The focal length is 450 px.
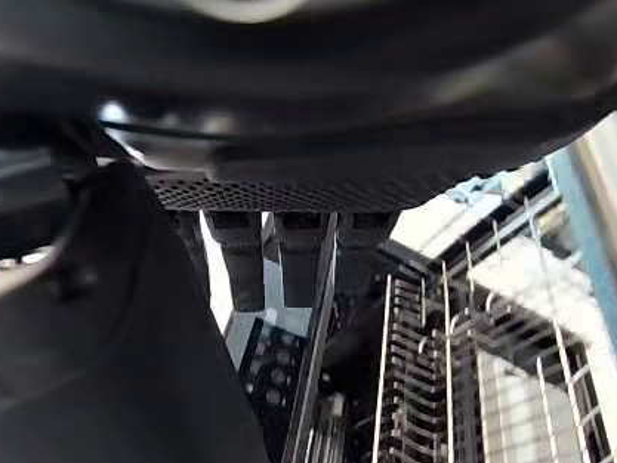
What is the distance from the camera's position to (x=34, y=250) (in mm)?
56

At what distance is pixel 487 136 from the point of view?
0.069 meters

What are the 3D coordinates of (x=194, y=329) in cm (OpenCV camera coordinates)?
(-1.8, 1.5, 6.8)

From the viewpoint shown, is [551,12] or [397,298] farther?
[397,298]

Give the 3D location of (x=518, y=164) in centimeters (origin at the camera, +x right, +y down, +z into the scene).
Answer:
(3.4, -1.1, 7.4)

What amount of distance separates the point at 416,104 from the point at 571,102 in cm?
2.3

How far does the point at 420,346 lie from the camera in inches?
24.61

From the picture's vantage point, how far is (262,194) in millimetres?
89

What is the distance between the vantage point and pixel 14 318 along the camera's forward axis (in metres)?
0.049

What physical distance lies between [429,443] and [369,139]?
56.5 centimetres

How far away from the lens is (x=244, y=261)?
15.5cm

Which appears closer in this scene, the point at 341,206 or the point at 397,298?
the point at 341,206

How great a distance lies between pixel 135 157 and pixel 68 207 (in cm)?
1.3

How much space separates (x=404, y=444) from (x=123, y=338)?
0.554 m

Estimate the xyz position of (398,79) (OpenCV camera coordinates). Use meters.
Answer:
(0.011, -0.019, 0.058)

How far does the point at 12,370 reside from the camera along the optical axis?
0.050 metres

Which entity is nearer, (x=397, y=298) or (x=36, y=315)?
(x=36, y=315)

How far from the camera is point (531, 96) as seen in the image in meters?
0.064

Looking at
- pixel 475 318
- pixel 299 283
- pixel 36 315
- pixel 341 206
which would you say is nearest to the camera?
pixel 36 315

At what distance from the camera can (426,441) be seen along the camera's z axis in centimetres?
54.3

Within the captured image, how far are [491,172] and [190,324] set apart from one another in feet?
0.183

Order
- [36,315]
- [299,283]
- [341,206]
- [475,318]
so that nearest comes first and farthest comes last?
[36,315] < [341,206] < [299,283] < [475,318]

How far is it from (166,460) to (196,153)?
0.145 feet
